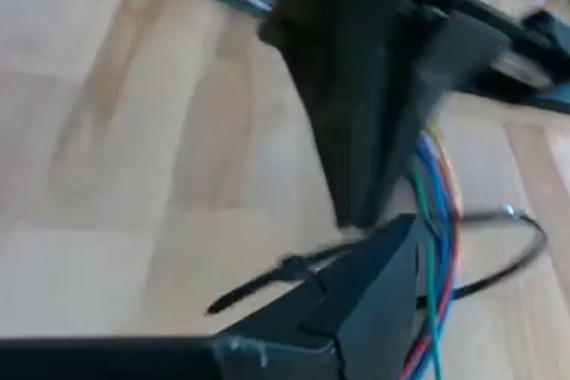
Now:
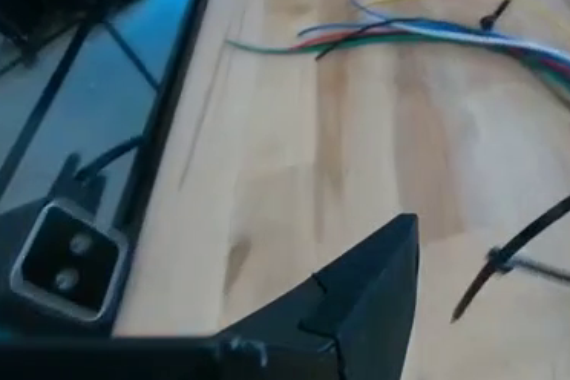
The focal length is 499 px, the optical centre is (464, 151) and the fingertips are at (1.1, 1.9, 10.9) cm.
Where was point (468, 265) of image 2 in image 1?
[240, 254]
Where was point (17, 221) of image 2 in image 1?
out of view
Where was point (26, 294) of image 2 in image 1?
out of view
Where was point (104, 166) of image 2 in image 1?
out of view
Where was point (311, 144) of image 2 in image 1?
[87, 63]
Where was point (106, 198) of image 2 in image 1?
out of view
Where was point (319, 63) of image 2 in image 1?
out of view
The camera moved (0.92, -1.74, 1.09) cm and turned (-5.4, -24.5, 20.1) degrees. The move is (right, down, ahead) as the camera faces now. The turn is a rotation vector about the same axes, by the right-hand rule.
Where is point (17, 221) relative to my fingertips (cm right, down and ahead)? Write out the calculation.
In image 1: out of view, so can't triangulate
Depth by eye: about 20.4 cm
Right of the camera: about -18.5 cm
Down from the camera: about 2.9 cm
From the fingertips = (right, down, depth) - fingertips = (-18.5, 2.9, 20.4) - (1.1, 1.9, 10.9) = (-19.6, 1.0, 9.5) cm
Would closing now pinch that exact spot? no
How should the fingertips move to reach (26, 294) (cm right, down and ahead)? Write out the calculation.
In image 1: out of view, so can't triangulate
Depth by eye: about 19.0 cm
Right of the camera: about -16.9 cm
Down from the camera: about 5.6 cm
From the fingertips = (right, down, depth) - fingertips = (-16.9, 5.6, 19.0) - (1.1, 1.9, 10.9) = (-18.0, 3.7, 8.1) cm
Would closing now pinch that exact spot? no
